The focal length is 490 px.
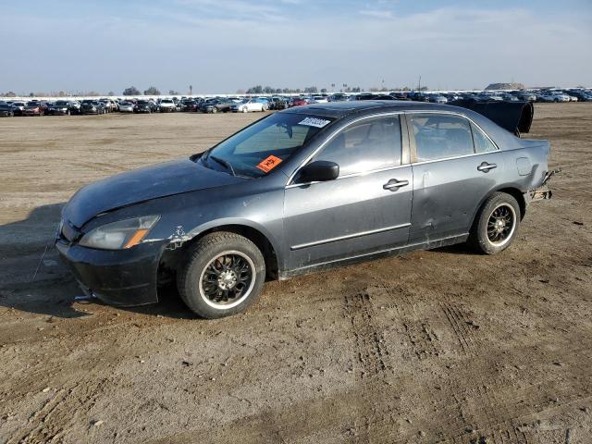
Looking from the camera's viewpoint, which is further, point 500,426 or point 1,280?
point 1,280

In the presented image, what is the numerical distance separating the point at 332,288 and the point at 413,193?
45.3 inches

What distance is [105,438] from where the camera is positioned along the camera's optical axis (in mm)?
2602

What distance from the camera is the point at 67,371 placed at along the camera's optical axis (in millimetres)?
3209

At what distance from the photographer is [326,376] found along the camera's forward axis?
3.18m

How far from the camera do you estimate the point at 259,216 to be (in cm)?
388

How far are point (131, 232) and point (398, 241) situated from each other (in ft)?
7.78

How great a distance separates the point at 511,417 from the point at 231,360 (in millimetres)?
1767

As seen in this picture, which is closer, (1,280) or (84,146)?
(1,280)

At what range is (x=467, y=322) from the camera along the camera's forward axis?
393cm

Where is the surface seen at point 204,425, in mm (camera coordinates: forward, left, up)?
(2723, 503, -1121)

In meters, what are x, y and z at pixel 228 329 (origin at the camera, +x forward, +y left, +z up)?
(3.79, 0.52, -0.83)

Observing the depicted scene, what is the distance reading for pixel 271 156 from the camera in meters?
4.33

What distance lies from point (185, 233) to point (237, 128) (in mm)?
23096

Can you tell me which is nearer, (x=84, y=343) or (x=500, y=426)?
(x=500, y=426)

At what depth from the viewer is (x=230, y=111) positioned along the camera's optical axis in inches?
1908

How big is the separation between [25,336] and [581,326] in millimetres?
4223

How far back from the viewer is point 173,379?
3152 millimetres

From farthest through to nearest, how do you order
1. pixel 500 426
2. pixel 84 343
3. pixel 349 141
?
pixel 349 141, pixel 84 343, pixel 500 426

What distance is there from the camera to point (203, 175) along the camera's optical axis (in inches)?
169

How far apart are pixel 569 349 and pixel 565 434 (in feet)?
3.39

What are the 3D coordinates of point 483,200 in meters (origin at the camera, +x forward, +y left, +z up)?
(5.09, -1.93, 0.22)

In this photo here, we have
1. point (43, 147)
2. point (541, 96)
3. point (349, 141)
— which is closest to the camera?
point (349, 141)
